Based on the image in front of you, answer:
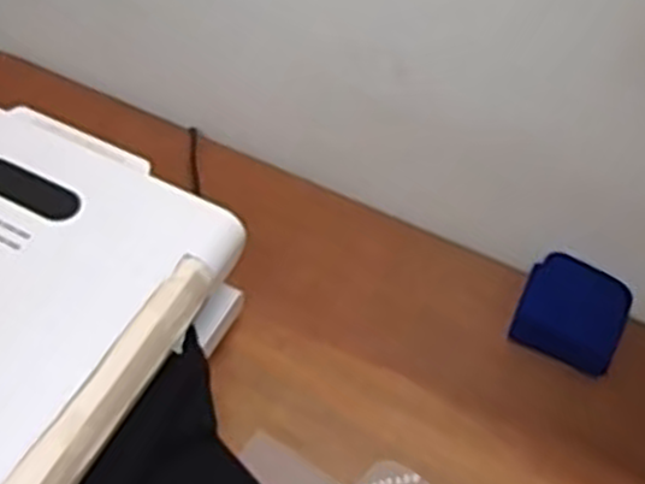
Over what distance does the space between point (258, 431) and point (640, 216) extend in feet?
1.614

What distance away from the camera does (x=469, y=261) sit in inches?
44.26

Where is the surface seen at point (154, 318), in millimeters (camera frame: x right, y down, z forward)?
(-148, 68, 791)

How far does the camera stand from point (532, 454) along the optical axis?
971 mm

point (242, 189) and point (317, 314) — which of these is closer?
point (317, 314)

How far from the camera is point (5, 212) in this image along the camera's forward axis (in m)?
0.849

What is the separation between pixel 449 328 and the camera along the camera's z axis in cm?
105.4

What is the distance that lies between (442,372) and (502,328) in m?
0.092

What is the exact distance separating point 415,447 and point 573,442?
0.166m

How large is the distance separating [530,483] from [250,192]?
46.7 cm

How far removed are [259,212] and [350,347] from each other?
210 mm

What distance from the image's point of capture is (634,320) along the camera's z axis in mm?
1075

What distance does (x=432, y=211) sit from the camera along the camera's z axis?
1132 mm

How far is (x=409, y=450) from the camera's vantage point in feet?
3.139

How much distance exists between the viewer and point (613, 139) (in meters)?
1.042

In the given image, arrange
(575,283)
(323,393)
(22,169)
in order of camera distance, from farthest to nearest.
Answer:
(575,283) → (323,393) → (22,169)

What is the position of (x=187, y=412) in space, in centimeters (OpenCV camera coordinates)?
(-13.0, 16.4, 86.8)

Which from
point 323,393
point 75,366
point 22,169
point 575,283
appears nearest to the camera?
point 75,366

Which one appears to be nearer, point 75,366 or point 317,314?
point 75,366

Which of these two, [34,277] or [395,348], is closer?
[34,277]

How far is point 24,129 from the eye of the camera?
2.999 ft

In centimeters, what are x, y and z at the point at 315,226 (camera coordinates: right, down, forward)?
(-0.9, -1.9, 112.6)

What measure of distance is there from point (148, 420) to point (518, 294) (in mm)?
479
